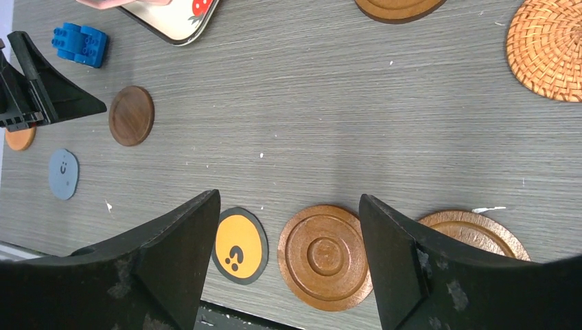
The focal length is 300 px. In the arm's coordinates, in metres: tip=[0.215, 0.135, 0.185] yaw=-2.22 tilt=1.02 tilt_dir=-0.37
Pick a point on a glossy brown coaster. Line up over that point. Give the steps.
Glossy brown coaster: at (320, 251)
Where the gripper would land: (358, 194)
Offset right in the image ≈ -0.041 m
Offset up in the image ≈ -0.060 m
Image right, in the arm's axes = (cos(yaw), sin(yaw)) = (cos(-2.22), sin(-2.22)) = (-0.605, -0.797)
Image up, in the arm's axes = (-sin(yaw), cos(yaw)) = (0.797, -0.605)
Move = offset right × image right + offset up × image up = -0.041 × (-0.605, -0.797) + (-0.060) × (0.797, -0.605) = (-0.023, 0.069) m
New position = tip + move = (0.215, 0.135) + (-0.023, 0.069) = (0.192, 0.204) m
Distance to move = √((-0.023)² + 0.069²) = 0.073 m
Lined up to begin with (within 0.02 m)? 0.073 ≥ 0.02, so no
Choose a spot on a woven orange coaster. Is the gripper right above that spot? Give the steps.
Woven orange coaster: at (544, 36)
Where the gripper would land: (358, 194)
Offset right in the image ≈ 0.159 m
Offset up in the image ≈ 0.135 m
Image right, in the arm's axes = (cos(yaw), sin(yaw)) = (cos(-2.22), sin(-2.22)) = (-0.605, -0.797)
Image up, in the arm's axes = (-sin(yaw), cos(yaw)) = (0.797, -0.605)
Move = offset right × image right + offset up × image up = 0.159 × (-0.605, -0.797) + 0.135 × (0.797, -0.605) = (0.011, -0.208) m
New position = tip + move = (0.215, 0.135) + (0.011, -0.208) = (0.226, -0.073) m
Distance to move = √(0.011² + (-0.208)²) = 0.208 m
Lined up (within 0.02 m)? 0.208 ≥ 0.02, so no
